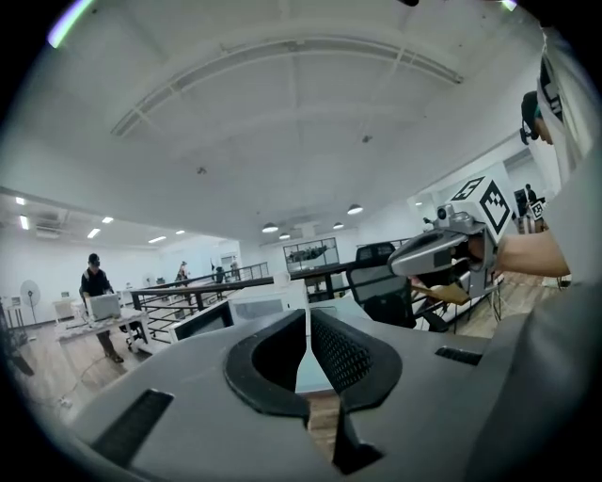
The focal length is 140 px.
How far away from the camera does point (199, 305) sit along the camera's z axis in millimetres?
1310

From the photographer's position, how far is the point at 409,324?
2.769 ft

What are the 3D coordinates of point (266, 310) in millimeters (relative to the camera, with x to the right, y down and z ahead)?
(-218, 408, 754)

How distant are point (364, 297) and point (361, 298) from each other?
2.8cm

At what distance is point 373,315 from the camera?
994 mm

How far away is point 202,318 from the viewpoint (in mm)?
495

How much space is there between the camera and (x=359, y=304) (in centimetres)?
106.3

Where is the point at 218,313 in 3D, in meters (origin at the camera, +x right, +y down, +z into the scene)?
(-0.429, 0.374, 0.600)

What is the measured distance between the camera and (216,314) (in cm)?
58.6

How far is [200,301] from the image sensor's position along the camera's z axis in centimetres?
132.7

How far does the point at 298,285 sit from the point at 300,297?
13.4 centimetres

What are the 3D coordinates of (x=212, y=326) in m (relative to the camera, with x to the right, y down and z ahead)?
(-0.437, 0.411, 0.540)

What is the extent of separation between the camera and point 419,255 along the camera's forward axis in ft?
0.48

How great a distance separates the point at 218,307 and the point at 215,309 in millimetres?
25

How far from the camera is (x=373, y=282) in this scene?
104.5 centimetres
